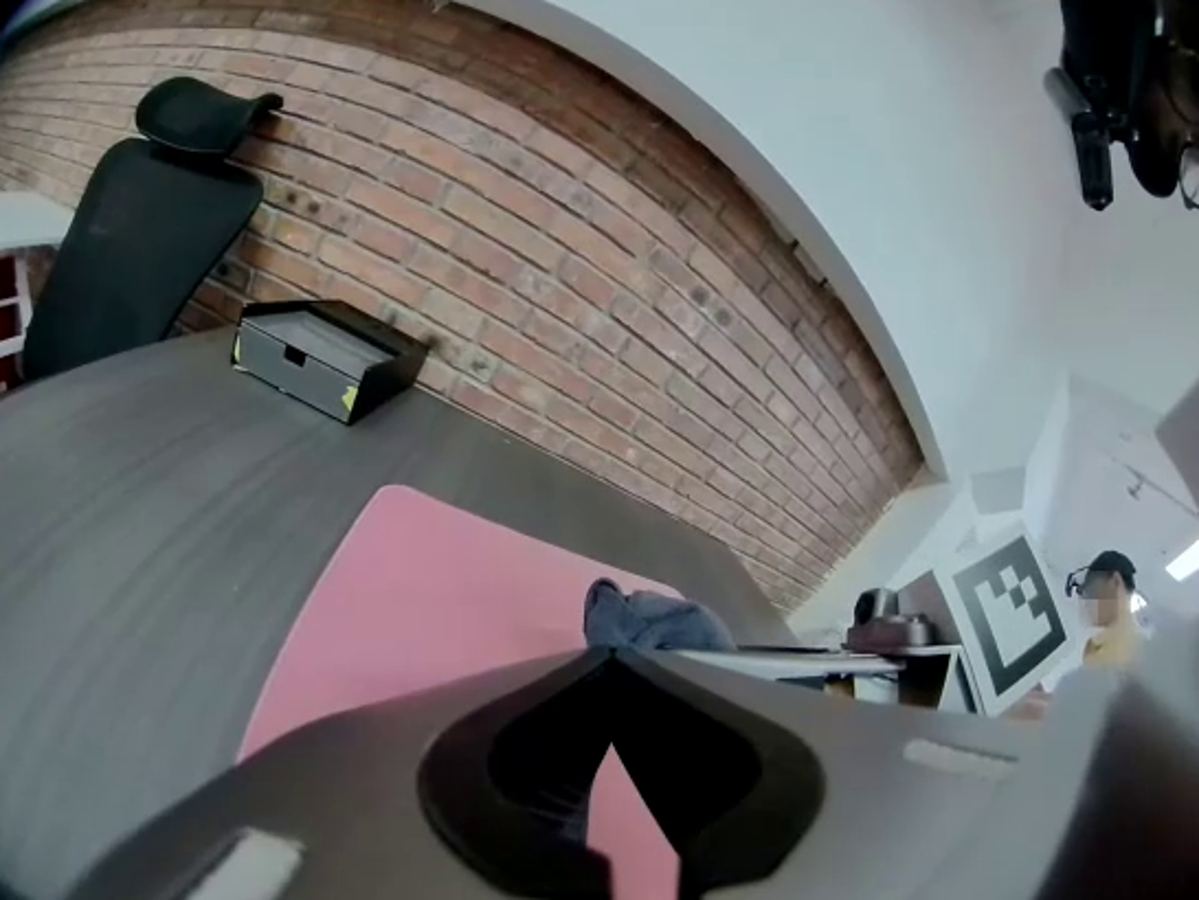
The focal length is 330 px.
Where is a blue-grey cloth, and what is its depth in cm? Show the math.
Position in the image: (644, 620)
Edges: (584, 612), (724, 624)
Span in pixels = √((724 - 584)² + (624 - 612)²) = 141 px
Actual span ≈ 7.1 cm
Distance = focal length × actual span / span in pixels = 330 × 7.1 / 141 = 16.6 cm
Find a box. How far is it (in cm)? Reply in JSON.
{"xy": [328, 354], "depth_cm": 32.0}
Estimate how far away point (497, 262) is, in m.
0.499
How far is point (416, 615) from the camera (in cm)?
22.1
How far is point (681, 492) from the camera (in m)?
0.815
